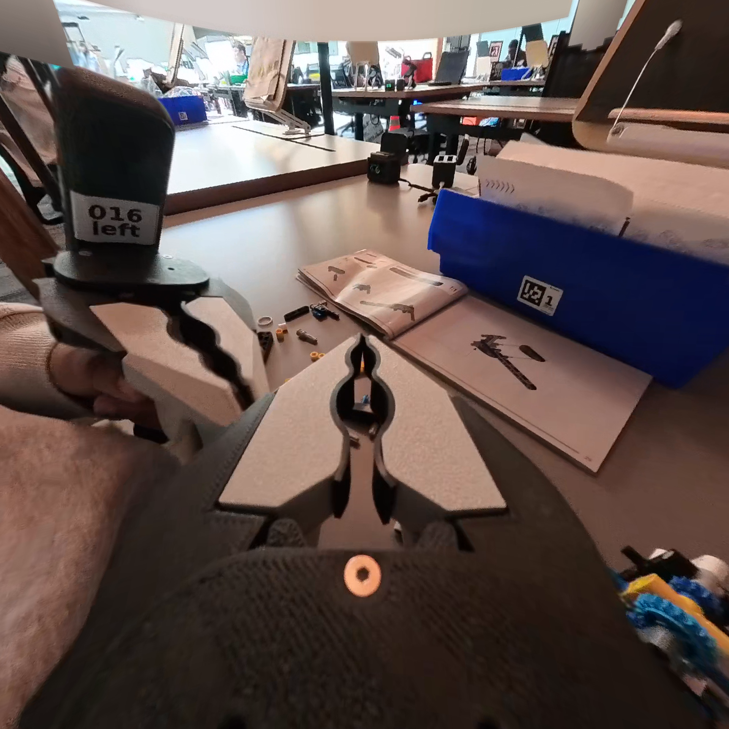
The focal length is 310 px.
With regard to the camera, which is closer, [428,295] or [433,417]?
[433,417]

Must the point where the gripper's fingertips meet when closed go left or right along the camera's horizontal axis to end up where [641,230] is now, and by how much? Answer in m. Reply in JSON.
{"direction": "right", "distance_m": 0.197}

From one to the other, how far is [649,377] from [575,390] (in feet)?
0.224

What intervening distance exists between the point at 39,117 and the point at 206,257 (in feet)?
4.678

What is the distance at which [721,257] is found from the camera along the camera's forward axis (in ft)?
0.641

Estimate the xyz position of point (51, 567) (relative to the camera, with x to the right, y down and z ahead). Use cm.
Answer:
(-12.0, 7.8, 11.7)

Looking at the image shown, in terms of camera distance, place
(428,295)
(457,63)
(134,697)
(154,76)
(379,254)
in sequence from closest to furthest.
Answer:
(134,697) < (428,295) < (379,254) < (154,76) < (457,63)

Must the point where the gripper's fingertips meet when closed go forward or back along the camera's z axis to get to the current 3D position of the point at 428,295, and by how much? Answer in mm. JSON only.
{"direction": "forward", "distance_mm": 177}

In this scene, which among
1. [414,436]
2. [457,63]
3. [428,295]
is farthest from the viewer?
[457,63]

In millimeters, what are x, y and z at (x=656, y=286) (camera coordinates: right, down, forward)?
(214, -57, 224)

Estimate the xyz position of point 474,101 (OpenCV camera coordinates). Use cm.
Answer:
(76.1, -181.8, 211.1)

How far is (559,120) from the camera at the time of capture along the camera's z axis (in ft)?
4.539

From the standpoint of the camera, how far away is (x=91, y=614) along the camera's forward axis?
0.049 meters

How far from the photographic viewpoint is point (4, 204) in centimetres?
123.2

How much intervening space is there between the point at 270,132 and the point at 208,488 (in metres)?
1.535

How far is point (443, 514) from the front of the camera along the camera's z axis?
6.4 cm

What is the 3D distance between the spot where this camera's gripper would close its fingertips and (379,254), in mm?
327

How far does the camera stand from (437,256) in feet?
1.439

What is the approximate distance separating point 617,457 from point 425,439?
209 millimetres

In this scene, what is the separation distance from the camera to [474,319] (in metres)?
0.323

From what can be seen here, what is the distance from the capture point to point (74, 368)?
7.01 inches

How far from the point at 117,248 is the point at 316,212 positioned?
46.7 cm

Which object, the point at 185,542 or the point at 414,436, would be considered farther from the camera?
the point at 414,436

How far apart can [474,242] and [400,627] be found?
1.163ft

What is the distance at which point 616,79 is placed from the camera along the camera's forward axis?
346 mm

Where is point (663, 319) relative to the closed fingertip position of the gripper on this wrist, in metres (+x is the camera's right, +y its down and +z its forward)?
(0.226, -0.020, 0.079)

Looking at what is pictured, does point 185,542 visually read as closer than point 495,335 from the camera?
Yes
